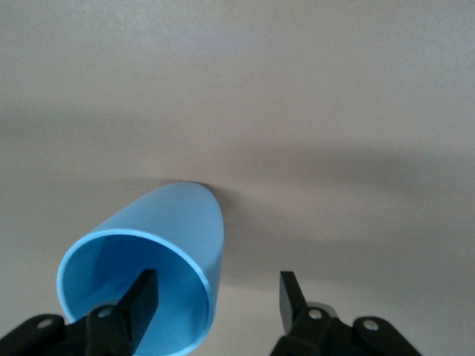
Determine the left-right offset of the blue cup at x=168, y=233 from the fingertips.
Around 2.2 cm to the left.
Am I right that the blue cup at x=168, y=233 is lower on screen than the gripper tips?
No.
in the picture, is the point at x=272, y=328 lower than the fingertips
Yes.
